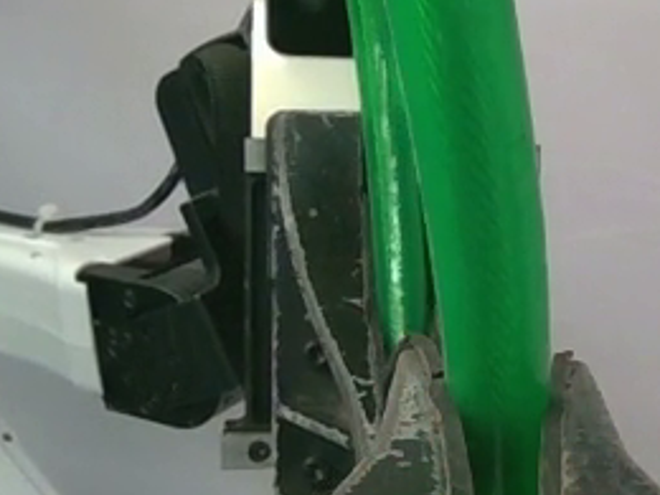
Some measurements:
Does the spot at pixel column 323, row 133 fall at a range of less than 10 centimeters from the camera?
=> No
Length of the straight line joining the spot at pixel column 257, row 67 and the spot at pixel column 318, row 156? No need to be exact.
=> 4 centimeters
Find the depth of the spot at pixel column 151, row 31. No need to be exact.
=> 72 centimeters
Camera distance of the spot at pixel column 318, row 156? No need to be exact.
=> 28 centimeters
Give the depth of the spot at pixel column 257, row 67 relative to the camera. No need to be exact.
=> 31 centimeters
